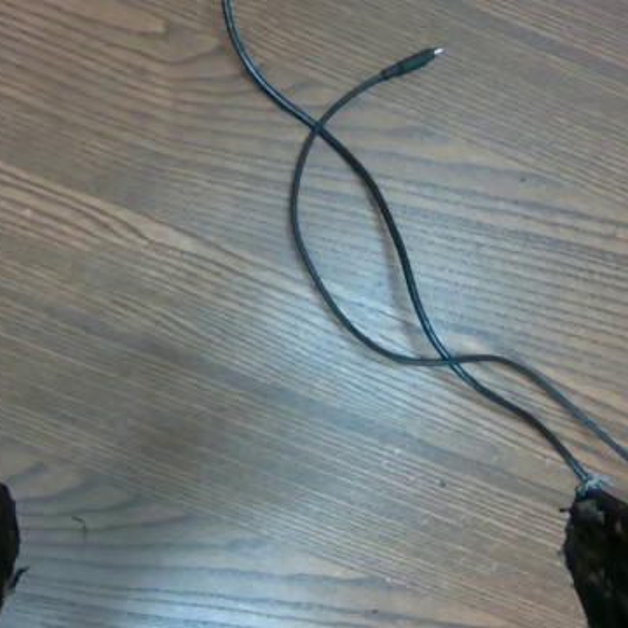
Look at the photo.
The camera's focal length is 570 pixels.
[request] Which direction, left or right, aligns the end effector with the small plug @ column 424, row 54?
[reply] right
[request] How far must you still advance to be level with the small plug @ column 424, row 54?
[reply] 13.4 inches
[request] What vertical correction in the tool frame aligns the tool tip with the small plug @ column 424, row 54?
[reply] 2.5 inches up
